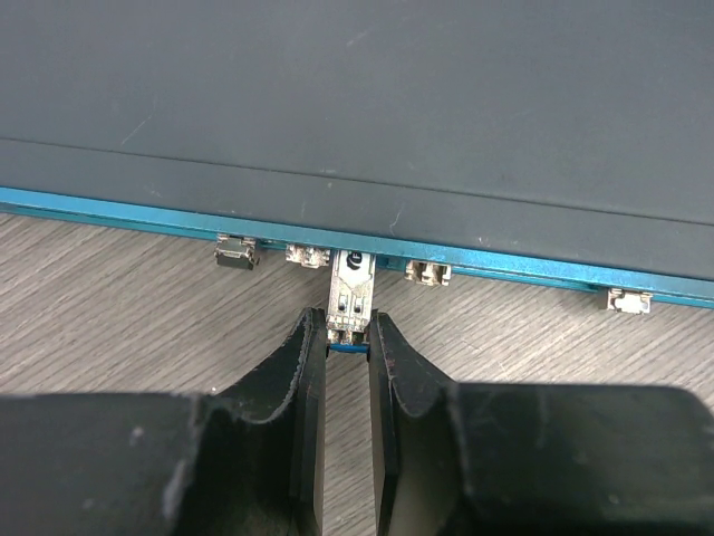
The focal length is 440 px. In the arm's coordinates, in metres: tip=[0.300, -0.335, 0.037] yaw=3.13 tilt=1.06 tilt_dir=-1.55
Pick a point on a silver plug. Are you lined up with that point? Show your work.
Silver plug: at (349, 294)
Going straight down, the gripper lands at: (348, 324)
Gap right in the image ~ 0.001 m
Gap up in the image ~ 0.008 m
Image right, in the arm's axes = (cos(yaw), sin(yaw)) = (cos(3.13), sin(3.13)) = (-1.000, 0.012)
Image up, in the arm's axes = (-sin(yaw), cos(yaw)) = (-0.012, -1.000)
Move = gap right * image right + gap up * image up = 0.001 * (-1.000, 0.012) + 0.008 * (-0.012, -1.000) = (-0.001, -0.008) m
Goal = tip + move = (0.300, -0.335) + (-0.001, -0.008) = (0.299, -0.343) m
Distance to move = sqrt((-0.001)**2 + (-0.008)**2) = 0.008 m
Lined up (within 0.02 m)? 0.008 < 0.02, so yes
